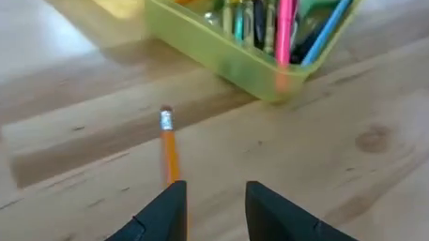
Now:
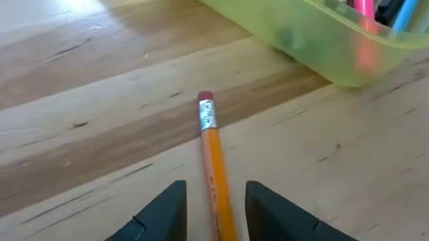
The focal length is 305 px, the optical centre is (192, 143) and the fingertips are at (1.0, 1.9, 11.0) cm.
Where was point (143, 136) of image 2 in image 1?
[121, 136]
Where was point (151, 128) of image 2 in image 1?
[127, 131]
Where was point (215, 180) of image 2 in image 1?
[170, 166]
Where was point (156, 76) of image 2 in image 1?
[132, 95]
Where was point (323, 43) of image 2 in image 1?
[250, 73]
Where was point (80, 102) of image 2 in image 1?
[79, 113]
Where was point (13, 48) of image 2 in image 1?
[33, 77]
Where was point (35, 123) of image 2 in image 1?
[48, 127]
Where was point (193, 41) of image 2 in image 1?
[161, 71]
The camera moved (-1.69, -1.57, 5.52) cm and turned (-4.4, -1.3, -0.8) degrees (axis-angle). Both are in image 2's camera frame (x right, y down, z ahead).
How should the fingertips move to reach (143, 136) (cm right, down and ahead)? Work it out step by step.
Match in image 1: (121, 136)
Lens distortion: small
Corrected for the turn = (121, 136) rotated by (4.4, 1.3, 0.8) degrees = (128, 112)
Shift in y = 112 - 136 = -24 px
Pixels from centre = 112 - 143 = -31 px
Depth = (focal length * move down - pixels from centre * move ahead) / shift = (305 * (-1.57) - (-31) * 5.52) / (-24) = (-478.85 - (-171.12)) / (-24) = -307.73 / (-24) = 12.8 cm
Right of the camera = (x - centre x) * depth / focal length = (143 - 192) * 12.8 / 305 = -2.1 cm
Down from the camera = (y - centre y) * depth / focal length = (136 - 143) * 12.8 / 305 = -0.3 cm
Offset = (right, down, depth) - fingertips = (-2.1, -0.3, 12.8) - (1.0, 1.9, 11.0) = (-3.1, -2.2, 1.8) cm
Would the fingertips close on that exact spot? no
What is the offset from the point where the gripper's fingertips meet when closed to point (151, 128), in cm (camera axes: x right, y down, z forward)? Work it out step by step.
Match in image 1: (127, 131)
Lens distortion: small, but the parallax is too slight for a reliable depth
Estimated depth ~ 12.2 cm
Right of the camera = (x - centre x) * depth / focal length = (151 - 192) * 12.2 / 305 = -1.6 cm
Down from the camera = (y - centre y) * depth / focal length = (128 - 143) * 12.2 / 305 = -0.6 cm
Offset = (right, down, depth) - fingertips = (-1.6, -0.6, 12.2) - (1.0, 1.9, 11.0) = (-2.6, -2.5, 1.2) cm
Would the fingertips close on that exact spot? no
